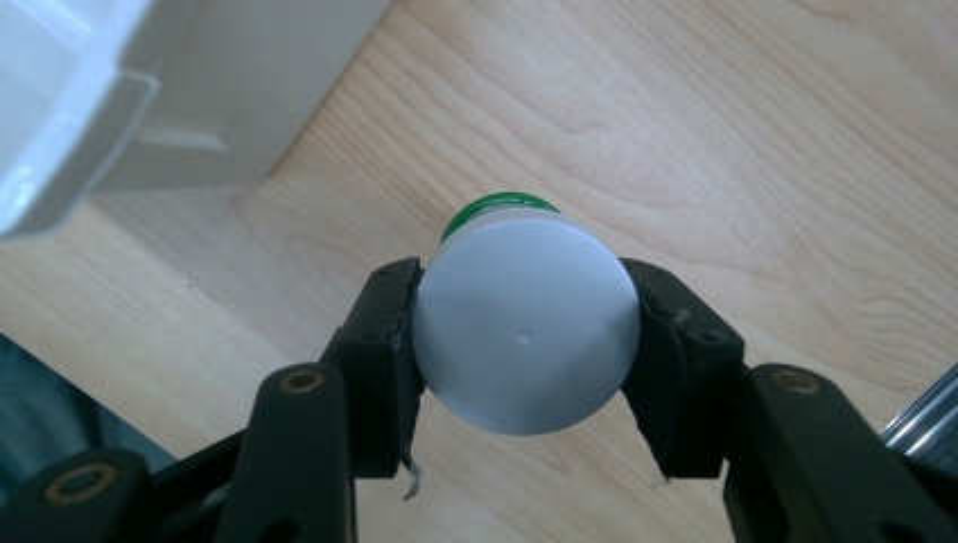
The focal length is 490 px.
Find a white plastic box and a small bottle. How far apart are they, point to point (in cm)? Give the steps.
White plastic box: at (125, 93), depth ≈ 9.4 cm
Small bottle: at (527, 299), depth ≈ 8.5 cm
Difference across the image ≈ 8.6 cm
Depth difference = 9.4 − 8.5 = 0.9 cm
Straight-line distance = √(difference across the image² + depth difference²) = √(8.6² + 0.9²) = 8.6 cm
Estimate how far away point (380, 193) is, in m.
0.219
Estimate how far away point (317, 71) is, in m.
0.184
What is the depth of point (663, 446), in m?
0.078
